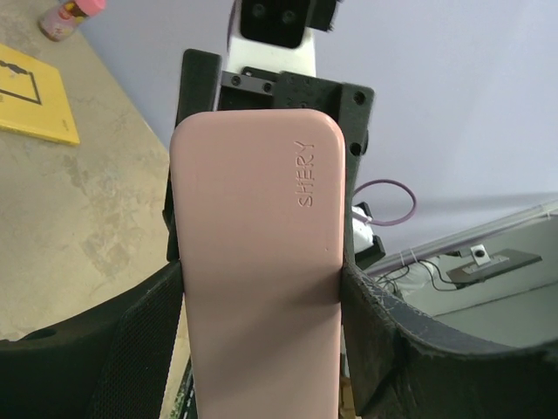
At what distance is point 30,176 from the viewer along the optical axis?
498 millimetres

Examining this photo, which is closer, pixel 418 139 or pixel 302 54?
pixel 302 54

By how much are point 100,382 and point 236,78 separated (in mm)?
190

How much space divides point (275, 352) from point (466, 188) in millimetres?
940

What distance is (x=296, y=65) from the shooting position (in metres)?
0.224

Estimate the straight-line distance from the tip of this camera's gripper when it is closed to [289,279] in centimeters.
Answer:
1.7

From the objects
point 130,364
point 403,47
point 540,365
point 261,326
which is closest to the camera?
point 540,365

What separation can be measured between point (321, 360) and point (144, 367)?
74 mm

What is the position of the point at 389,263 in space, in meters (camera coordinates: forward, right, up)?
(1.036, 0.323, -0.155)

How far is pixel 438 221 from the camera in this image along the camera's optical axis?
98.0 centimetres

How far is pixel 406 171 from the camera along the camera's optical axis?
0.903 metres

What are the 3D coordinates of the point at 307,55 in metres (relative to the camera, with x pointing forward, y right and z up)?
(0.225, 0.016, 0.104)

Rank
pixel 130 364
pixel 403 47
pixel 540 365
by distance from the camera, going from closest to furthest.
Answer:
pixel 540 365 → pixel 130 364 → pixel 403 47

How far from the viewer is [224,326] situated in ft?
0.448

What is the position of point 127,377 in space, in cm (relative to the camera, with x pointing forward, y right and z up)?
(8.4, -3.9, -4.1)

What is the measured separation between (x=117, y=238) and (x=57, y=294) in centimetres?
15.3

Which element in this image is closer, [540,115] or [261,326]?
[261,326]

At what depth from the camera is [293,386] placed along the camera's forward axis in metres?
0.142

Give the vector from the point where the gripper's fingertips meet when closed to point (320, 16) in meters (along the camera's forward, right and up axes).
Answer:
(0.063, 0.031, 0.148)

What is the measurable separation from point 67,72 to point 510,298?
3.782 m

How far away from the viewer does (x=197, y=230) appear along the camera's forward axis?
13.0 centimetres

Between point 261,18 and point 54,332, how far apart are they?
0.200m

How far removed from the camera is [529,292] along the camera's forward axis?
10.381 feet

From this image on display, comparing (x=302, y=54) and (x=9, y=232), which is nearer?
(x=302, y=54)

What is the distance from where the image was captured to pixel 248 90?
0.216m

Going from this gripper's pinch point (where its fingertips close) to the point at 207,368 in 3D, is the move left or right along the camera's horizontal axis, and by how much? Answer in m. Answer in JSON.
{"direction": "left", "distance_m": 0.023}

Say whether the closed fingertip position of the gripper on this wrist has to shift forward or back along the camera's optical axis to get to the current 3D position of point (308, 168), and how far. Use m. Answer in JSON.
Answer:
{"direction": "back", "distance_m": 0.022}
